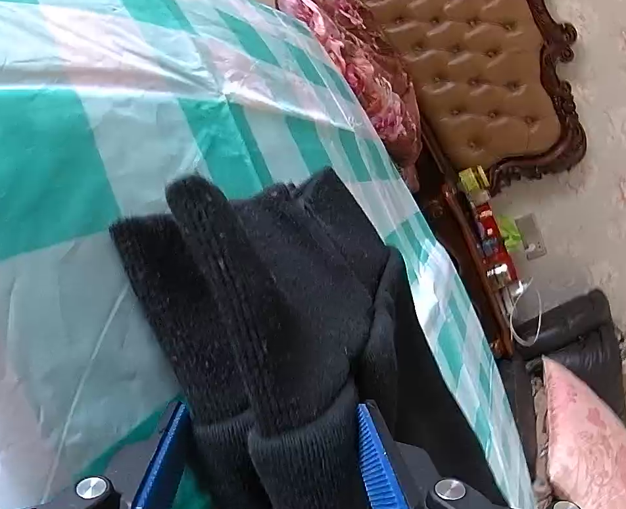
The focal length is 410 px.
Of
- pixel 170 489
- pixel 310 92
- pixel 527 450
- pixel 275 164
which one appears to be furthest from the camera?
pixel 527 450

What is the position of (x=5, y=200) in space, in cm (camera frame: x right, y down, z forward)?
(-8.2, -1.8, 8.7)

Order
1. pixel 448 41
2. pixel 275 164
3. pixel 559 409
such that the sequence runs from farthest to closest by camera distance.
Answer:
1. pixel 448 41
2. pixel 559 409
3. pixel 275 164

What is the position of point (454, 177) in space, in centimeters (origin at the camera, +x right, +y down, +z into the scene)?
(50.4, -28.2, 138.4)

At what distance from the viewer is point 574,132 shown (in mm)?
1261

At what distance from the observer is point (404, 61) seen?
4.650 feet

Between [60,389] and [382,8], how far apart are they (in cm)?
167.2

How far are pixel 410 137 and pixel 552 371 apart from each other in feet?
2.890

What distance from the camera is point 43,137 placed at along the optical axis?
10.5 centimetres

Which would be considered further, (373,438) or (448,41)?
(448,41)

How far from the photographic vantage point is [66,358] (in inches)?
3.57

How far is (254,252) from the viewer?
0.112 meters

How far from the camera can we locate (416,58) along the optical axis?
1396 mm

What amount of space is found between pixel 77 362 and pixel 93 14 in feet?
0.534

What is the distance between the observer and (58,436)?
8.0cm

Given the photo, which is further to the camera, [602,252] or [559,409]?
[602,252]

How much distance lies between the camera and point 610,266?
4.606 feet

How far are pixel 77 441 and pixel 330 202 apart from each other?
158 millimetres

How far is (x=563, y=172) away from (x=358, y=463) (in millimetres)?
1660

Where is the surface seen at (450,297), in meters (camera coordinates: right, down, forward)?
(0.188, 0.054, 0.533)

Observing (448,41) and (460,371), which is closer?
(460,371)

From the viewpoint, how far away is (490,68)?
1.303 m

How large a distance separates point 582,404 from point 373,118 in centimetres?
102.3
